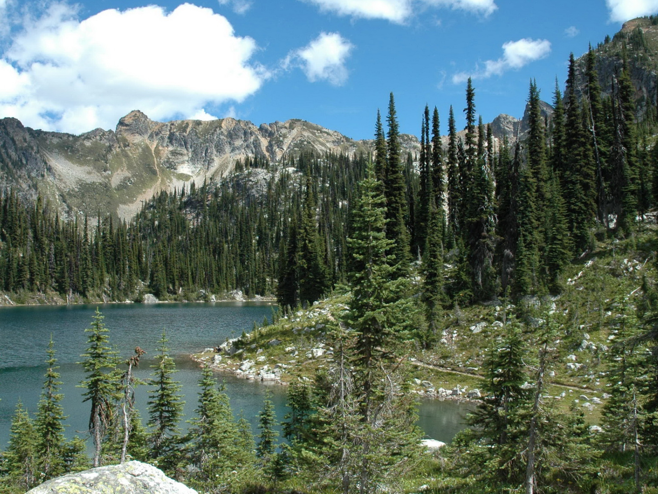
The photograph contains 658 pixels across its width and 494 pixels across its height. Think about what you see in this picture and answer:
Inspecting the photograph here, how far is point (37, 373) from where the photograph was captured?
49.0m

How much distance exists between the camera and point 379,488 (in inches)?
573

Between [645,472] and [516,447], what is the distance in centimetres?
344

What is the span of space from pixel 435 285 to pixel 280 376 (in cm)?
1780

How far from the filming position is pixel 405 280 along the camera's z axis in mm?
17358

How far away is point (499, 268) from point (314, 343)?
2103 centimetres

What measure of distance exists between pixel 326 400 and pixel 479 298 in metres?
35.6

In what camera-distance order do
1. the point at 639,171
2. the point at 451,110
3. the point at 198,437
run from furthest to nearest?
1. the point at 451,110
2. the point at 639,171
3. the point at 198,437

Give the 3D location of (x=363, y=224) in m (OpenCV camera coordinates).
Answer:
(1.30, -0.86, 17.62)

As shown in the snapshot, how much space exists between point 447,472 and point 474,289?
3282 centimetres

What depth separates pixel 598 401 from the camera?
31427 millimetres

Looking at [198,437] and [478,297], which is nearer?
[198,437]

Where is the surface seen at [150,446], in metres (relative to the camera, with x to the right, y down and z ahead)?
(-8.02, 8.93, 20.46)

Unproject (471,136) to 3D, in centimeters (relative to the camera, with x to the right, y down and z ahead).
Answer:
(1900, -1466, 6237)

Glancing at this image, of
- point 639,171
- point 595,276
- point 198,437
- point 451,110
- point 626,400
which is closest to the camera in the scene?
point 626,400

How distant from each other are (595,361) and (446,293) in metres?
16.1

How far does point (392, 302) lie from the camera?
17.7m

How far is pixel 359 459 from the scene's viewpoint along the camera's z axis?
522 inches

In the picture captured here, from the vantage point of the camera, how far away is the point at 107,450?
71.3 feet

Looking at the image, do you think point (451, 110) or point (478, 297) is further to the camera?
point (451, 110)

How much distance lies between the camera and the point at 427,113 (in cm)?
7439

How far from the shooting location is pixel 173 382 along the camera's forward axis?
2066 centimetres

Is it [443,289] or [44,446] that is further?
[443,289]
